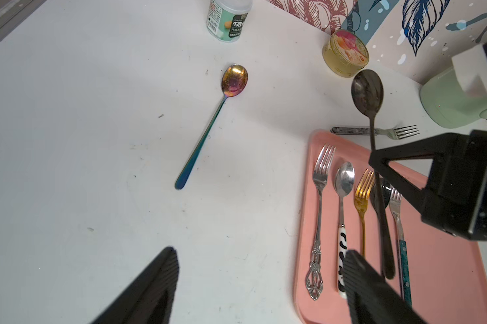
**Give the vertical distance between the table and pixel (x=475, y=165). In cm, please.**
Its height is 22.2 cm.

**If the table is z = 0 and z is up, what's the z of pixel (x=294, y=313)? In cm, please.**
Its height is 0.0 cm.

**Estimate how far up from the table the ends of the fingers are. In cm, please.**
I'd estimate 20.0 cm.

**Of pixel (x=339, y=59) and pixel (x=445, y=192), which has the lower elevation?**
It's pixel (x=339, y=59).

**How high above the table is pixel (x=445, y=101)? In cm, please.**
Its height is 5.3 cm.

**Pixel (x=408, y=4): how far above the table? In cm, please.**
Its height is 12.0 cm.

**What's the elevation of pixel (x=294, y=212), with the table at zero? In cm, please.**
Its height is 0.0 cm.

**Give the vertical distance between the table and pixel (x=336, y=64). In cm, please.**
Its height is 1.8 cm.

